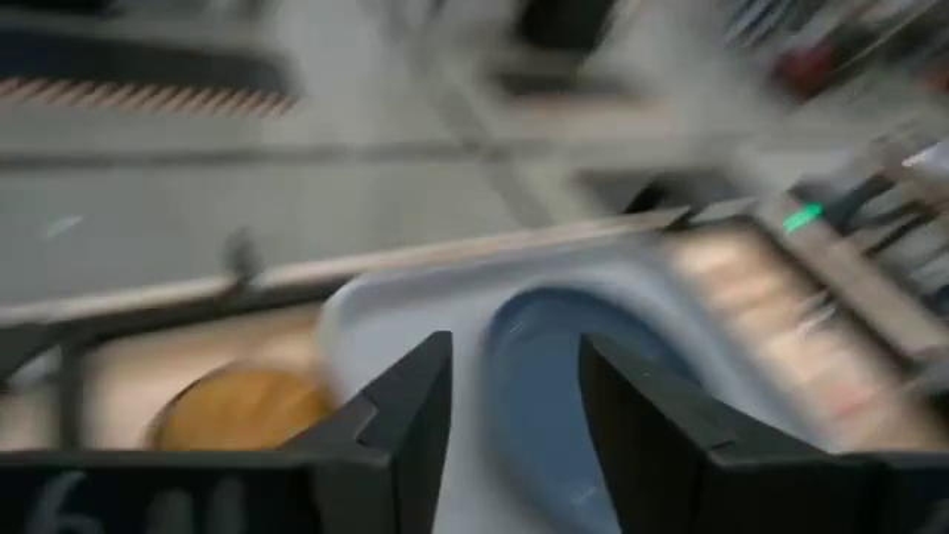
The lateral and vertical move bringing the gripper in line with the cup located at (243, 408) is 17.9 centimeters left and 15.4 centimeters down.
Measured along the approach axis, the fingertips are short of the cup located at (243, 408) by 19.1 centimeters.
